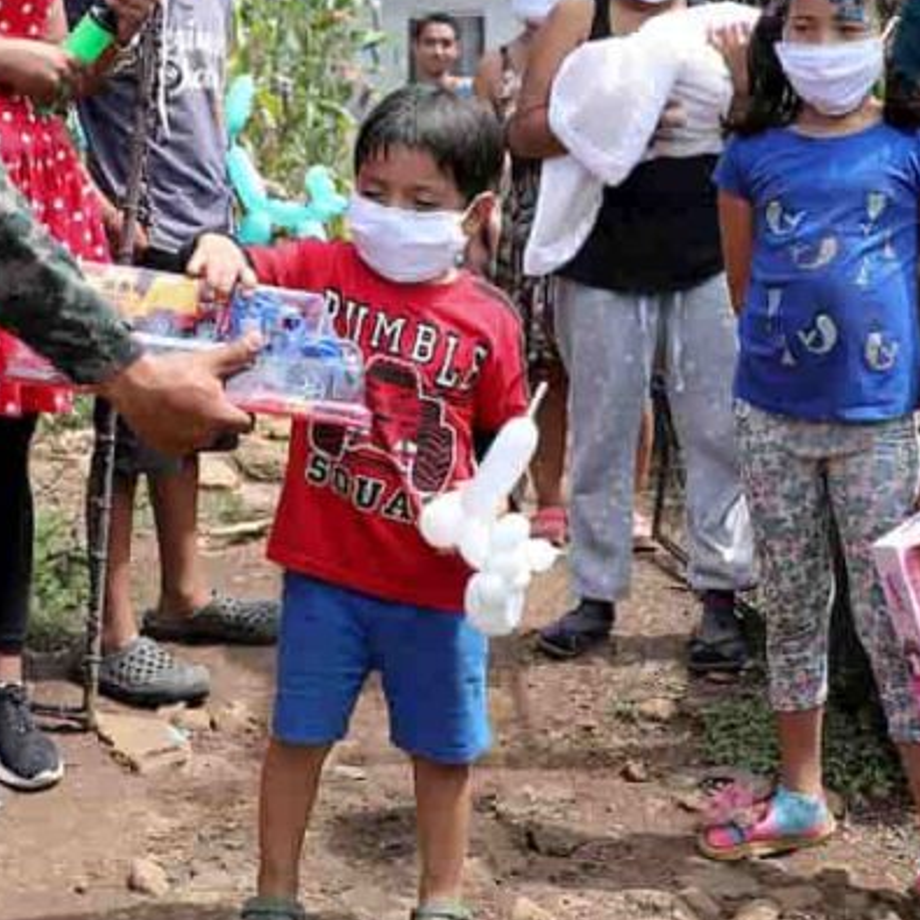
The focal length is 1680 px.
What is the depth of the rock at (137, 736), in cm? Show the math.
Edges: (95, 733), (193, 745)
True span ≈ 20.9 cm
Span in pixels = sqrt((193 - 95)^2 + (745 - 733)^2) = 99 px
Depth = focal length * true span / span in pixels = 1680 * 20.9 / 99 = 354.7 cm
